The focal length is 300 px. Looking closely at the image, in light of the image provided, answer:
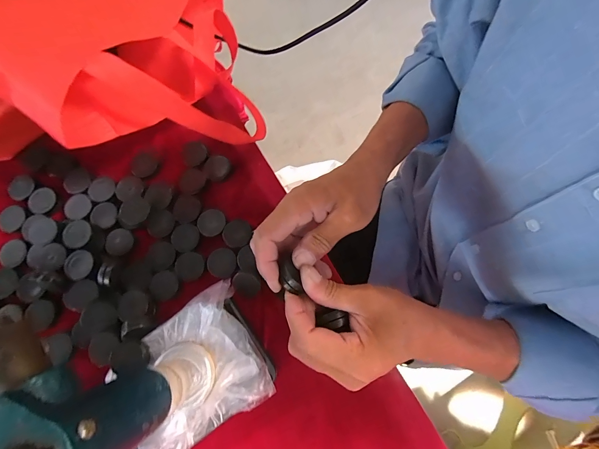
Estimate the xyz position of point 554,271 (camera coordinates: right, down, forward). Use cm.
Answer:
(19.8, 3.7, 23.2)

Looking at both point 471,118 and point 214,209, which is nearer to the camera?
point 471,118

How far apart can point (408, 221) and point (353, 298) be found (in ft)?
0.82

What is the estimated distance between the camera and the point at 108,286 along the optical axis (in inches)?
12.71

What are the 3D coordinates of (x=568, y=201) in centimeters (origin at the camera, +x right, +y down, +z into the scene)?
(19.3, -1.7, 21.4)

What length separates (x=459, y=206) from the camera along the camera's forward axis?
0.34 meters

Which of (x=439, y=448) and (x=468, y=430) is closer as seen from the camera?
(x=439, y=448)

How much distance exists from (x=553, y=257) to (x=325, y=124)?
42.34 inches

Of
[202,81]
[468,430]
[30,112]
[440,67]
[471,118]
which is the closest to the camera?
[30,112]

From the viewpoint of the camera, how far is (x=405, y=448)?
0.29 meters

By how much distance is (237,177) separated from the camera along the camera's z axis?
0.37 meters

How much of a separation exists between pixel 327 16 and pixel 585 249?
83.92 inches

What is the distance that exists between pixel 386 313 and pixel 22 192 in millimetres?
443

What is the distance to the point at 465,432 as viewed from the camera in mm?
929

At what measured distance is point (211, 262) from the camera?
34.0cm

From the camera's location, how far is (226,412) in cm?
28.0

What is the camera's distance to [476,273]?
1.124 ft

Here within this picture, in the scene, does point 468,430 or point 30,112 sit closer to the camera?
point 30,112

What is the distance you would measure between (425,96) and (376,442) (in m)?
0.35

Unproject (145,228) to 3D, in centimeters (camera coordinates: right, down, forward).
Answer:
(-18.0, 0.5, 35.0)

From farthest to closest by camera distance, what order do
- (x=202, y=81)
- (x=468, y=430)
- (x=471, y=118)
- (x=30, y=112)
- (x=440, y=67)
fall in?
(x=468, y=430) > (x=202, y=81) > (x=440, y=67) > (x=471, y=118) > (x=30, y=112)

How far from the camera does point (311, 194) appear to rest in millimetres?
237

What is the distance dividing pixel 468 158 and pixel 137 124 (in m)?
0.34
